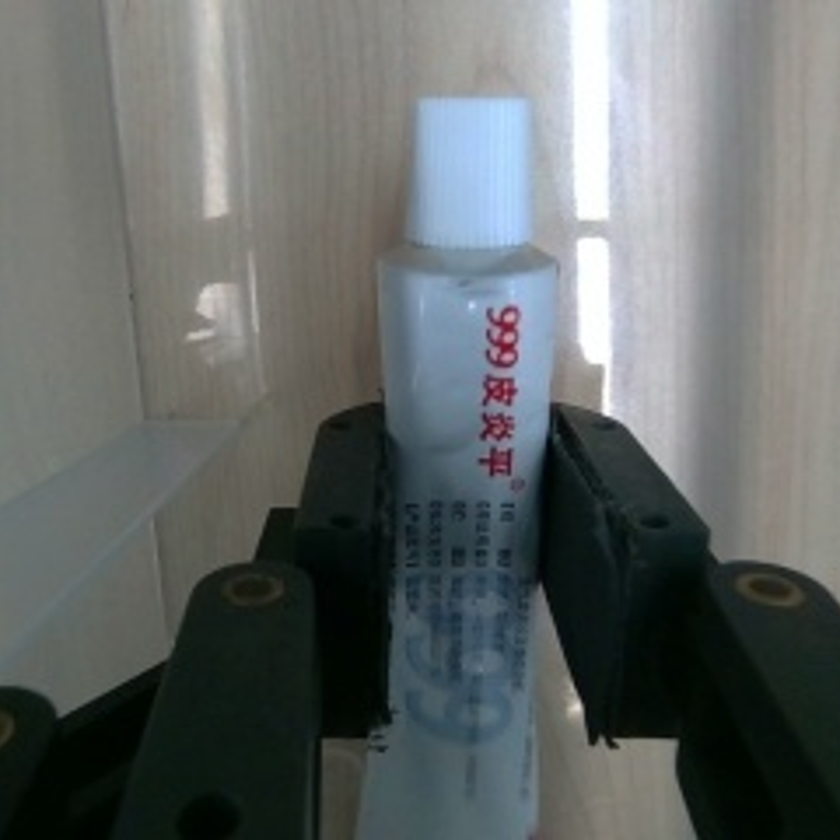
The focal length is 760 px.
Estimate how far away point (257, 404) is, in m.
0.124
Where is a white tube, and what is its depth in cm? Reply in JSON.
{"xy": [470, 288], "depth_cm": 8.2}
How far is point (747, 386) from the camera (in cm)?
12.2
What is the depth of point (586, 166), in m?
0.115
